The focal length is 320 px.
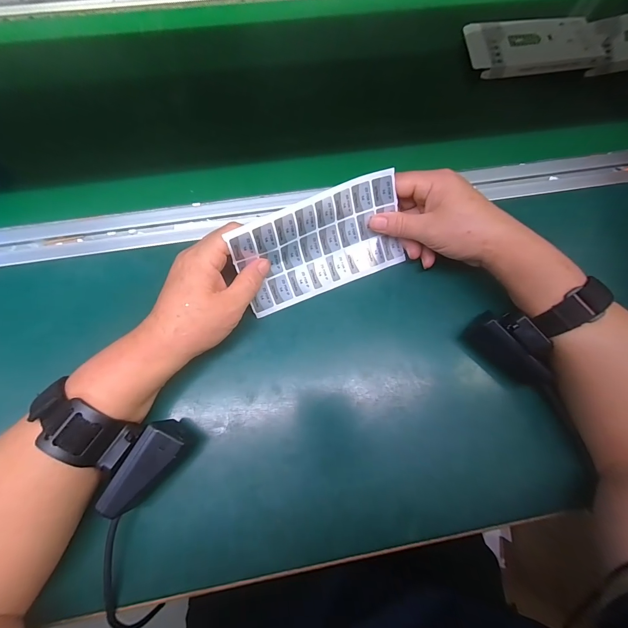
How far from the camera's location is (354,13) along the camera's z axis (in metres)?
0.42

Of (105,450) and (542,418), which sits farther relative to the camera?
(542,418)

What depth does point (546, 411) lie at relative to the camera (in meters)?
0.29

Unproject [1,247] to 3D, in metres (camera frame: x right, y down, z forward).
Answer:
(-0.312, -0.067, 0.322)

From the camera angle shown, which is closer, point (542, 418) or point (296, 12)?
point (542, 418)

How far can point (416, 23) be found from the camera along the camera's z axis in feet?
1.34

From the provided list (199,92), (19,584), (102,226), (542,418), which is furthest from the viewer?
(199,92)

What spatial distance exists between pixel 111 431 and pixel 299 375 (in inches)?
5.88

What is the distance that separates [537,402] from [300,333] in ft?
0.73

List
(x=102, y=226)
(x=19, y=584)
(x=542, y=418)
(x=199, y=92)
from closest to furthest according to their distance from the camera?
1. (x=19, y=584)
2. (x=542, y=418)
3. (x=102, y=226)
4. (x=199, y=92)

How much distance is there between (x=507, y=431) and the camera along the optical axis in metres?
0.29

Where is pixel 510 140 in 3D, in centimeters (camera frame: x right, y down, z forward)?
(22.4, -19.8, 36.8)

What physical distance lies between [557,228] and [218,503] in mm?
605

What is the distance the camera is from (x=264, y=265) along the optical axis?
0.917ft

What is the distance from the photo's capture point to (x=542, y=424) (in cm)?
28.8

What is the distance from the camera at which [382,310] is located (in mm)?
310

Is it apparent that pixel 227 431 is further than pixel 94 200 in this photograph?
No

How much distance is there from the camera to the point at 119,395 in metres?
0.23

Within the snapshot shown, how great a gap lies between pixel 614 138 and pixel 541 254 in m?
0.25

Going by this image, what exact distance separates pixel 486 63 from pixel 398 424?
429mm

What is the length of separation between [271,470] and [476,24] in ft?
1.85

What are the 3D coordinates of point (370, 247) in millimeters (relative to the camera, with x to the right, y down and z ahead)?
(56, -66, 317)

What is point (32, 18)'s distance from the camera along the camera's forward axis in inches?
15.82
